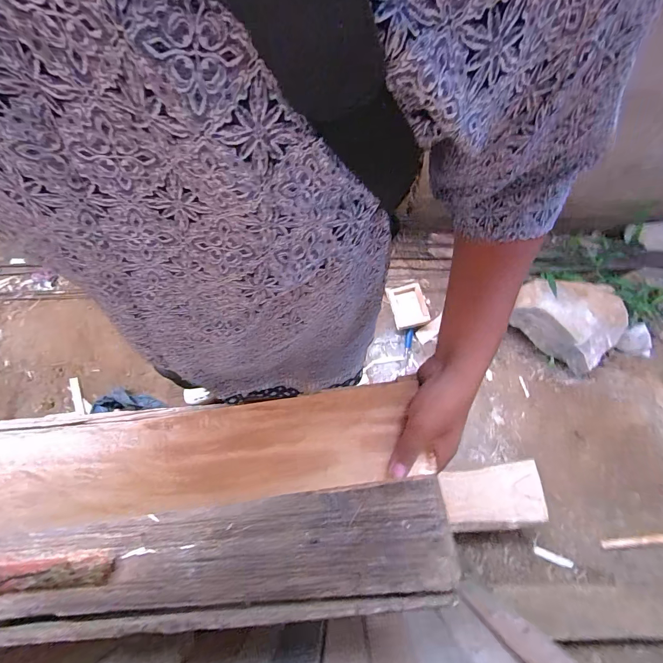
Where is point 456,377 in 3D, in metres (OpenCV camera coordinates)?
(0.122, 0.044, 0.343)

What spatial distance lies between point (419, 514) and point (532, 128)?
563 millimetres

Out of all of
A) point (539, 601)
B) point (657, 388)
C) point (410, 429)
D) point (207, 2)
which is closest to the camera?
point (207, 2)

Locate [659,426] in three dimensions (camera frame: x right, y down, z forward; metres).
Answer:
(1.044, 0.301, 1.119)

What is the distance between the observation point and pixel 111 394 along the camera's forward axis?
1.232 meters

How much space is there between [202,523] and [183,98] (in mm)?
631

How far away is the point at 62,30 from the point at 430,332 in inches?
52.67

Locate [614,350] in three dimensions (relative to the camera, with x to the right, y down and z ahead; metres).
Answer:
(1.012, 0.067, 1.257)

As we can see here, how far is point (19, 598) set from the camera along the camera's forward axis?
21.81 inches

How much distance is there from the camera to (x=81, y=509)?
358 mm

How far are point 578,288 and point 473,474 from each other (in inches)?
30.13

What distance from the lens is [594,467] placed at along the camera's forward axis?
1170 millimetres

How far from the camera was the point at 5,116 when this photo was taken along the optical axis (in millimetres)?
140

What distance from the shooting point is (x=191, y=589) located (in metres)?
0.550

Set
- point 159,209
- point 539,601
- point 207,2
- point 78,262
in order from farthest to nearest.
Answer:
point 539,601
point 78,262
point 159,209
point 207,2

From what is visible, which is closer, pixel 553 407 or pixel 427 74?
pixel 427 74

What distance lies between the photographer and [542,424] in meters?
1.269

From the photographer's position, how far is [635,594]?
1.040m

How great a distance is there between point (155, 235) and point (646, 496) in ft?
4.982

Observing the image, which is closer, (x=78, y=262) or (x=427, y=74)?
(x=427, y=74)

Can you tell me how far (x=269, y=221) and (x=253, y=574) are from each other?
0.569m

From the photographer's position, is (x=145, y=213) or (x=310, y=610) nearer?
(x=145, y=213)

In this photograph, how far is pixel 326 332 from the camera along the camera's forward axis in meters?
0.365
